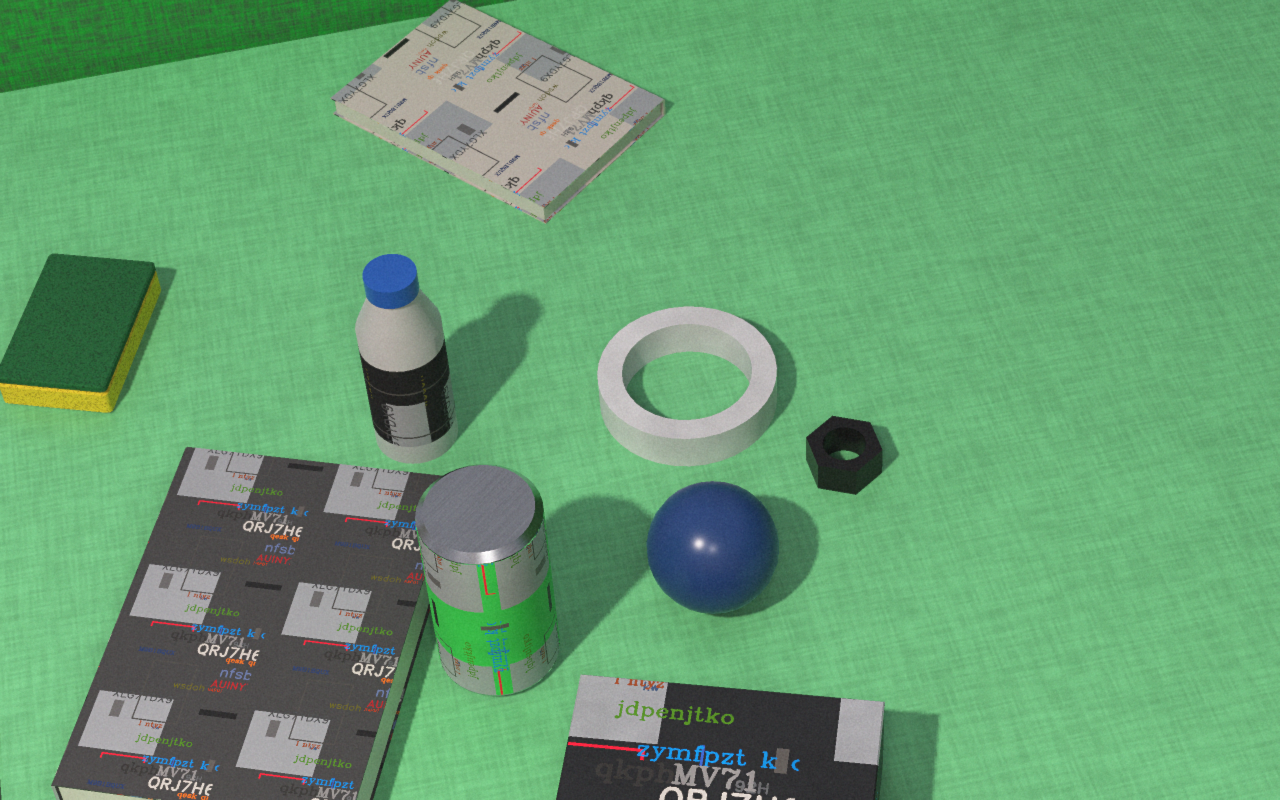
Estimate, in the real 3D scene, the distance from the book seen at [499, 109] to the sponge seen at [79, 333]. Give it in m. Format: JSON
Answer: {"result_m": 0.32}
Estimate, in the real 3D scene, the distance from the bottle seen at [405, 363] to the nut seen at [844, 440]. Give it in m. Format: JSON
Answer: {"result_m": 0.26}
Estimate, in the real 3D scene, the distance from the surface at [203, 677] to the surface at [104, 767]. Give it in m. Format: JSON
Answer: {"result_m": 0.07}
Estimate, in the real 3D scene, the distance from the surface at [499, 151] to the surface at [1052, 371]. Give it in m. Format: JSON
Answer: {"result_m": 0.39}
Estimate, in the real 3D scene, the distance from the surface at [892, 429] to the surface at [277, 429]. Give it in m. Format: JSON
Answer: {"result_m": 0.36}
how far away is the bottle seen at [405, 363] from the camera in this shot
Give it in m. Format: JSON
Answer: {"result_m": 1.45}
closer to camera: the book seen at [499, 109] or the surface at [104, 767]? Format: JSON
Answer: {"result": "surface at [104, 767]"}
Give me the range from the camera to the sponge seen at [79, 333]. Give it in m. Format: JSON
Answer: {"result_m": 1.57}
